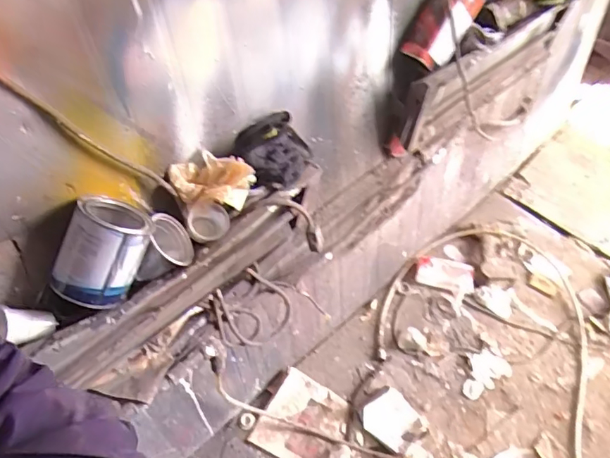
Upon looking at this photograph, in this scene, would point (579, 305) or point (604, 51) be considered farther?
point (604, 51)

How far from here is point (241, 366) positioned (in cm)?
134.8

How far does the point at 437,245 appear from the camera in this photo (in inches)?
72.12

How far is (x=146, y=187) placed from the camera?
2.715ft

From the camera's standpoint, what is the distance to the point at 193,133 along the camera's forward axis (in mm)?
864

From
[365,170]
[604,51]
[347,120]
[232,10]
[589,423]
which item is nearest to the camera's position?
[232,10]

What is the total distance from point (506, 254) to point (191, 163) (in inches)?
50.63

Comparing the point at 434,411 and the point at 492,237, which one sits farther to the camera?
the point at 492,237

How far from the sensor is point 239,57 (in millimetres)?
913

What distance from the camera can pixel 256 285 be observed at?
1.11 meters

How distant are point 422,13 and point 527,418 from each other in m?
1.13

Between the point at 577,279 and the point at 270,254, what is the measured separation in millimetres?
1182

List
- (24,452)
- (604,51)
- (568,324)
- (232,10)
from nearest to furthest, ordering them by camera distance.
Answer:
(24,452)
(232,10)
(568,324)
(604,51)

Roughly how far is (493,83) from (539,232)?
712mm

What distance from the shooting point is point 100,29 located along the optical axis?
0.66 m

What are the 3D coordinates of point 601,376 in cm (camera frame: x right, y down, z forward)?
(88.2, 44.0, 153.8)

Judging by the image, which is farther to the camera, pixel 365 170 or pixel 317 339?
pixel 317 339

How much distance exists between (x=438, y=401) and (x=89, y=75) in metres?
1.28

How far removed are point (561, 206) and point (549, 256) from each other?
0.855ft

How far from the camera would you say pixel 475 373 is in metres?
1.56

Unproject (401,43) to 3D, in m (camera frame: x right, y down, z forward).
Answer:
(0.212, -0.409, 1.138)

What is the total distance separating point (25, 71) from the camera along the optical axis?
61.0cm

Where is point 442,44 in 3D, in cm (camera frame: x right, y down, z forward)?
(29.5, -39.6, 110.4)
